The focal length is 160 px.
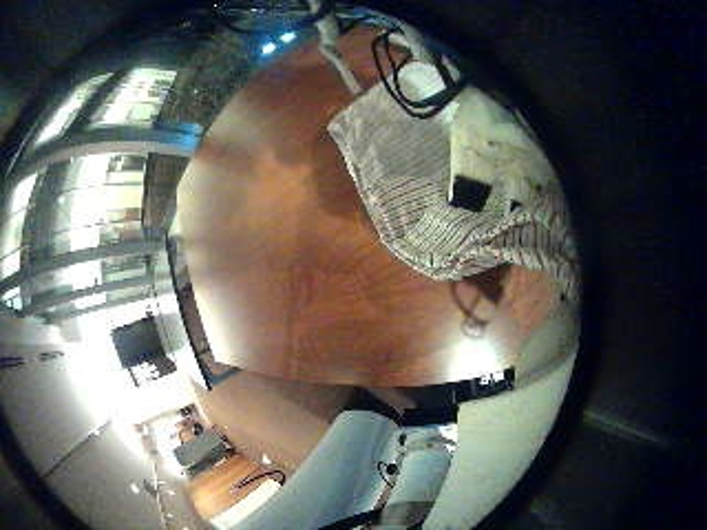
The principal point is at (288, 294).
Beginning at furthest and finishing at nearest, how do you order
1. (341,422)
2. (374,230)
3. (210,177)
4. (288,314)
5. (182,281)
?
(182,281), (341,422), (210,177), (288,314), (374,230)

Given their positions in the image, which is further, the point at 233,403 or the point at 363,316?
the point at 233,403

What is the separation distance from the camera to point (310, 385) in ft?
4.072

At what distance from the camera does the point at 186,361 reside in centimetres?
83.1

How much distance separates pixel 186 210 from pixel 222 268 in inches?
10.70

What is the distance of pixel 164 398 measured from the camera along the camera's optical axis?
477.1 centimetres

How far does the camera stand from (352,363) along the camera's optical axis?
0.610 ft

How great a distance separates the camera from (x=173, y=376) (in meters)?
5.061

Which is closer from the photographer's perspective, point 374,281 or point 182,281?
point 374,281

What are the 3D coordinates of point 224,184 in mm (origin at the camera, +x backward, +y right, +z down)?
(-277, -125, -217)

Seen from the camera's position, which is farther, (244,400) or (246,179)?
(244,400)

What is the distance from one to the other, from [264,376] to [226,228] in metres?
1.697

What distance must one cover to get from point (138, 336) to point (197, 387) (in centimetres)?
227.5

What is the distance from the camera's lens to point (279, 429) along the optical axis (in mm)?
1755

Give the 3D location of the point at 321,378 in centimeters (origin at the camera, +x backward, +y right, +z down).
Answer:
(-22.1, 4.9, 12.4)

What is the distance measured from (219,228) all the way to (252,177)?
12.8 cm

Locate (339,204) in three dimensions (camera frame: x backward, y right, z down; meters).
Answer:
(-0.159, 0.055, -0.096)

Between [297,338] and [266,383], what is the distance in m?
1.701

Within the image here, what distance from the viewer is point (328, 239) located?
6.95 inches

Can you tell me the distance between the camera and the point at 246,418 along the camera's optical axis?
2337mm

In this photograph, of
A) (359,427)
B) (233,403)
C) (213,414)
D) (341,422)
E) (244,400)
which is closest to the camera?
(359,427)

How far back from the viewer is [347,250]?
0.165 meters

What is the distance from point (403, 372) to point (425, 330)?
5.4cm
